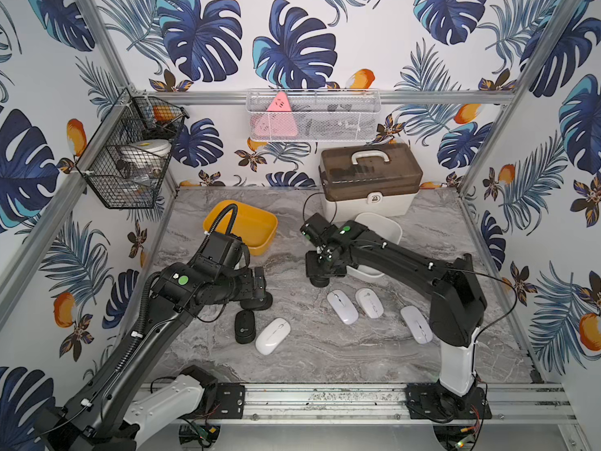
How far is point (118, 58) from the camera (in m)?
0.863
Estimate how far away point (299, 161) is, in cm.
117.4
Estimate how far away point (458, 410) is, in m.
0.664
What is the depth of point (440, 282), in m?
0.501
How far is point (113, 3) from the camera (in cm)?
76.8
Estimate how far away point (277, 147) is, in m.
1.125
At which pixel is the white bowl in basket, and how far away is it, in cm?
(145, 151), 80.8 cm
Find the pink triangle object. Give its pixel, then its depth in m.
(278, 121), 0.887 m
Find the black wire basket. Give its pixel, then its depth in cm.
(127, 157), 81.8 cm
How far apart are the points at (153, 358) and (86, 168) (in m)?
0.527
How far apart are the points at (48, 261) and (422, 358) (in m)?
0.942
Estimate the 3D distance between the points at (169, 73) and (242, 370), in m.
0.877
